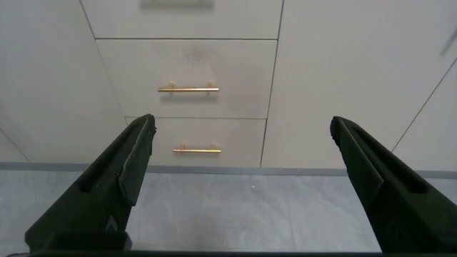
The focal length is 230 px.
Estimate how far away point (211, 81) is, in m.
0.584
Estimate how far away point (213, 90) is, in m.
0.591
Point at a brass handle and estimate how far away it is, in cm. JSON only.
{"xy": [202, 150], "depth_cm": 76.5}
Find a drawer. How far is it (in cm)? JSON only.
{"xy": [146, 63], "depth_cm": 55.5}
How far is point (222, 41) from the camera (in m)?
0.510
